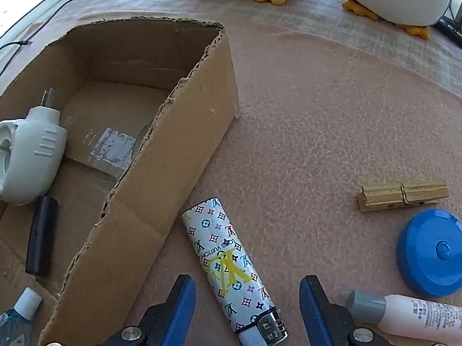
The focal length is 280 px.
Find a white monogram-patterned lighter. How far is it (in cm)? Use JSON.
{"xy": [241, 294], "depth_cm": 12.4}
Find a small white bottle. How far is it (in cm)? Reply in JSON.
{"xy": [404, 316], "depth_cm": 10.6}
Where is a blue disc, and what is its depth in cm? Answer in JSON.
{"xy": [434, 254], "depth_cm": 11.9}
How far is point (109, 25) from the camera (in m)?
0.144
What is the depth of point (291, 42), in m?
0.204
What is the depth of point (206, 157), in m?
0.151
